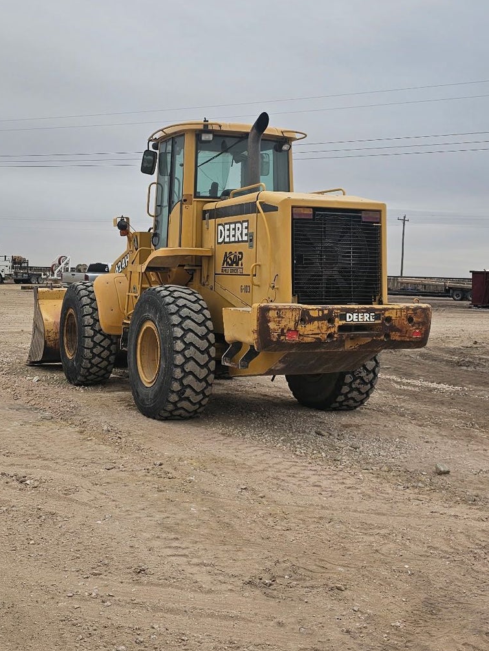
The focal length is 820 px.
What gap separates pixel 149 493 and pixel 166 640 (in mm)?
2240

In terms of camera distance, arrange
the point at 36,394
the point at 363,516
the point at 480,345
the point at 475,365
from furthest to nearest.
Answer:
the point at 480,345 → the point at 475,365 → the point at 36,394 → the point at 363,516

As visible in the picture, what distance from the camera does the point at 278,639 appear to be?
149 inches

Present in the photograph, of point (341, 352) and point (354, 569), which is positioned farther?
point (341, 352)

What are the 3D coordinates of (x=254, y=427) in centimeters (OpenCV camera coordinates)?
(10, 104, 846)

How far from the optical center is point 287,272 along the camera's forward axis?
310 inches

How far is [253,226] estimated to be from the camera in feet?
26.7

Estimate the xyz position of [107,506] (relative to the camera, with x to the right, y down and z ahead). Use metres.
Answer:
(-0.93, 1.22, 5.58)

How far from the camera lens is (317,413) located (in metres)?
9.46

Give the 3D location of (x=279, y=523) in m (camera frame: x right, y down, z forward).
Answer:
(0.23, 1.28, 5.40)

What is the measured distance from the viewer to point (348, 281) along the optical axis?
8.26m

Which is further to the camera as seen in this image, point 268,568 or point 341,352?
point 341,352

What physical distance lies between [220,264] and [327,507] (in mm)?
3876

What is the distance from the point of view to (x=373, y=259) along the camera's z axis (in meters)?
8.40

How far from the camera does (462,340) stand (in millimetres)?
21586

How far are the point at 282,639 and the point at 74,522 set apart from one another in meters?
1.92

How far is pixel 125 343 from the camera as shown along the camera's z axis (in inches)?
429

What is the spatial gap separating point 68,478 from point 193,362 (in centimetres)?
233

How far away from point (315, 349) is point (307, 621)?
3969 millimetres

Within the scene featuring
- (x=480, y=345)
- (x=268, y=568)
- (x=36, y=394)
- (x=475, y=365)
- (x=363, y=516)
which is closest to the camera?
(x=268, y=568)

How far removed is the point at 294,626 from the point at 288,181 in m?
6.59

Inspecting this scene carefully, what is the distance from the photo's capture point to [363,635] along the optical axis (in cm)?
386

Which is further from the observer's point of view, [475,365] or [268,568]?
[475,365]
